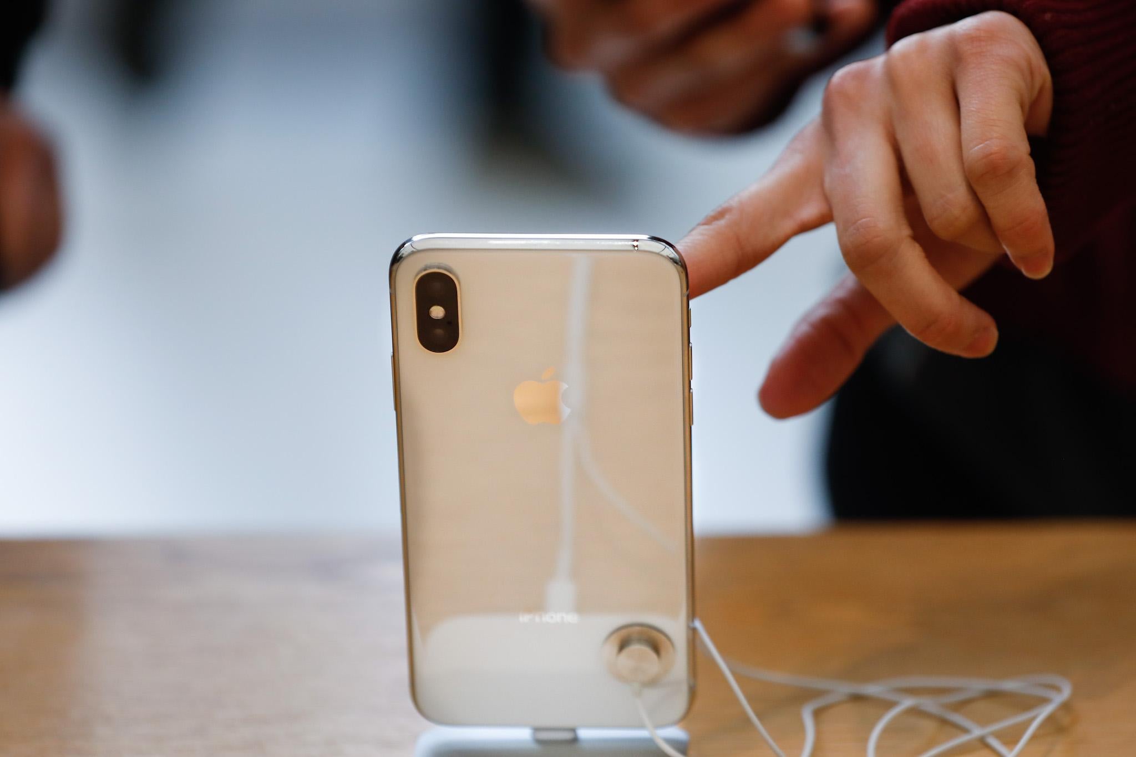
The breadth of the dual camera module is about 0.010 meters.
